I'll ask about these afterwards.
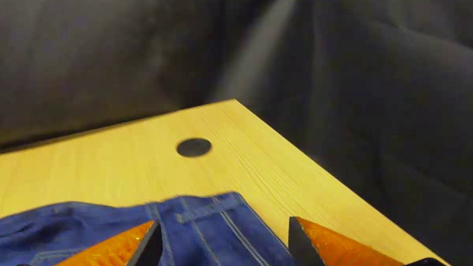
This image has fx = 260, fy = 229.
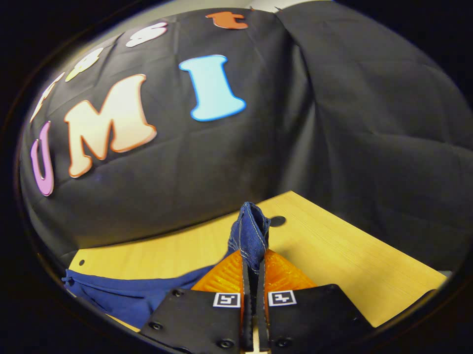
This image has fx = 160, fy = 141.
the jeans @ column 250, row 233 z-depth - 12.2 cm
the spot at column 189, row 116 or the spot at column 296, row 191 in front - The spot at column 189, row 116
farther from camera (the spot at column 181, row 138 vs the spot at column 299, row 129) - The spot at column 299, row 129
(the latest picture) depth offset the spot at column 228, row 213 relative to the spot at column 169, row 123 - 13.6 cm
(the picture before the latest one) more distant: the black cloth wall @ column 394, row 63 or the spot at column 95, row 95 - The black cloth wall @ column 394, row 63
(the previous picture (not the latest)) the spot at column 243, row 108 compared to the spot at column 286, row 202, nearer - The spot at column 286, row 202
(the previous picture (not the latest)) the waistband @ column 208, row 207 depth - 23.9 cm
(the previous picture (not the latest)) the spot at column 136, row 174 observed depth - 31.2 cm
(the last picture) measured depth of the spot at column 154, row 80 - 40.4 cm
